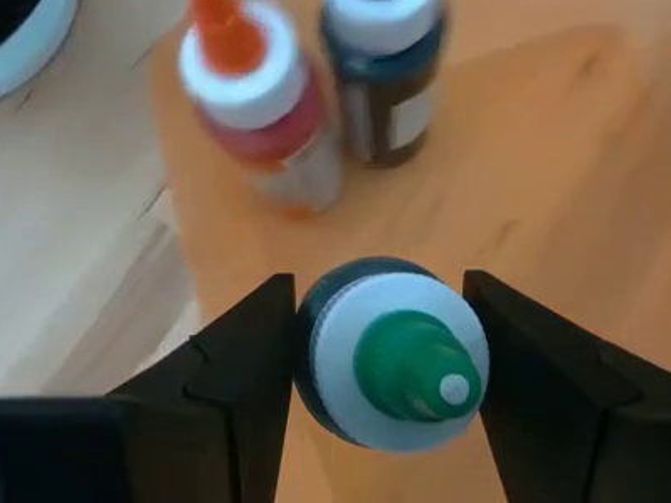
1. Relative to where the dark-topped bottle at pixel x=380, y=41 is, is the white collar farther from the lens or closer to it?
closer
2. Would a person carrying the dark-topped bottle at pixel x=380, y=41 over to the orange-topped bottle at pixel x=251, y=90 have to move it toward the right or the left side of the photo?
left
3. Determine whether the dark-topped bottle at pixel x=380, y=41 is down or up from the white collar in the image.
up
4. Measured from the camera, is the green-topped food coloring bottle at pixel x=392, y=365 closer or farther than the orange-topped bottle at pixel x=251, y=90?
closer
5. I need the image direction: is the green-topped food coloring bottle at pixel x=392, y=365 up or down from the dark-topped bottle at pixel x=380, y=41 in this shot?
down
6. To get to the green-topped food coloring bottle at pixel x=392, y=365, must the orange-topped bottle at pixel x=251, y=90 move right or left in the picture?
right
